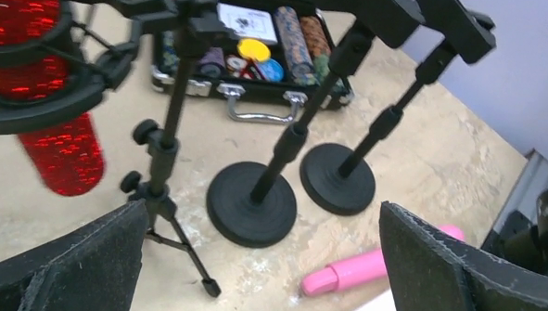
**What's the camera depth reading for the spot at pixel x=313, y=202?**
20.3 inches

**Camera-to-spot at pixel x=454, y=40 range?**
13.6 inches

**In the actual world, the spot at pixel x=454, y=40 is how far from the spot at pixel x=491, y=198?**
15.6 inches

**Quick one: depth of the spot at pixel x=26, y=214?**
15.4 inches

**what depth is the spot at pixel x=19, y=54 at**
5.9 inches

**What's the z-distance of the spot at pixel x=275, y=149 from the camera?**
15.3 inches

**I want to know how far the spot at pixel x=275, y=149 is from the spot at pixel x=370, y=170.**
8.7 inches

